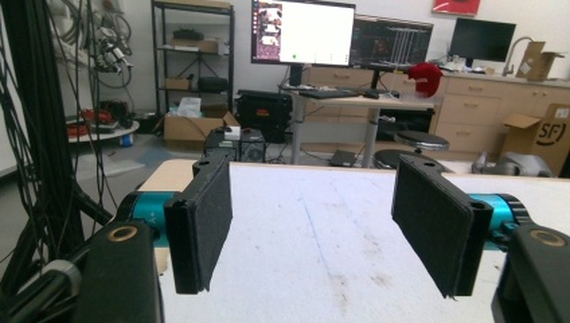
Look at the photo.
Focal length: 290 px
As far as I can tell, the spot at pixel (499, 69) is 10.3 ft from the camera.
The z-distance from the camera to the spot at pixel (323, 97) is 4.9 ft.
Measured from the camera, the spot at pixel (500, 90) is 9.1 ft away.
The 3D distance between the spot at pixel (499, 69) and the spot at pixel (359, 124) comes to 7.1 ft.
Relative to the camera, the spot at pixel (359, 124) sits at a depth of 6.9 ft.
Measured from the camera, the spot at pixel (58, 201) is 3.1 ft away.
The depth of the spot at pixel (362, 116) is 8.8 ft.
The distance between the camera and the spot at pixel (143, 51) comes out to 9.6 ft.
